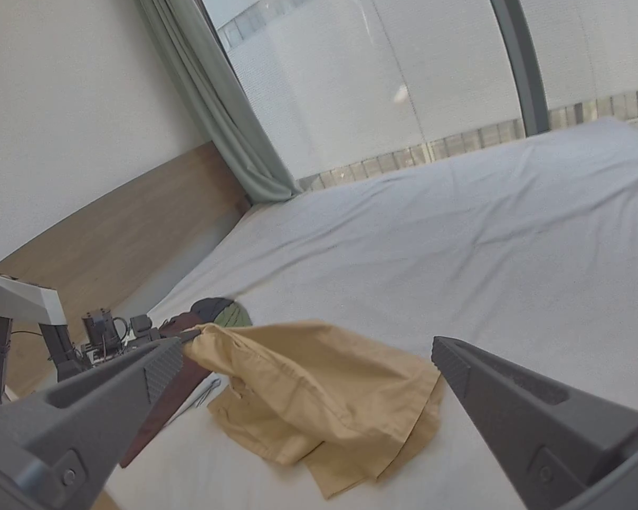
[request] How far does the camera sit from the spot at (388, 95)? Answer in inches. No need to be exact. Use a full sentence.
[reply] The distance from the camera to the spot at (388, 95) is 46 in.
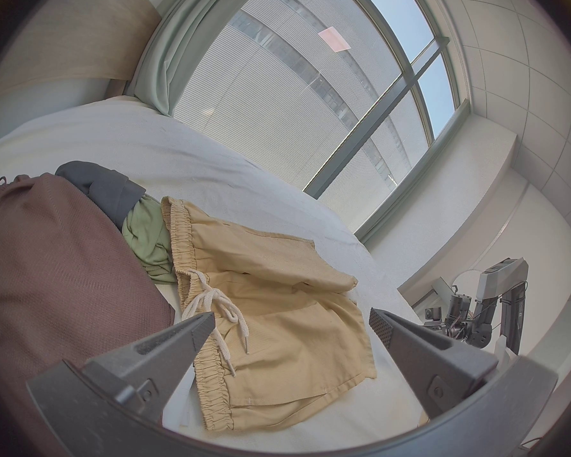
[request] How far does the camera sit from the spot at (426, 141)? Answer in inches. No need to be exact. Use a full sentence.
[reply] The distance from the camera to the spot at (426, 141) is 64 in.
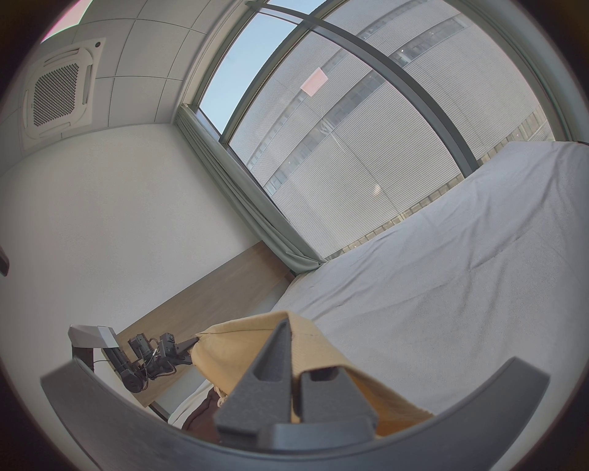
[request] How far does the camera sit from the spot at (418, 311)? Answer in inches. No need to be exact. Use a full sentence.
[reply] The distance from the camera to the spot at (418, 311) is 12 in.
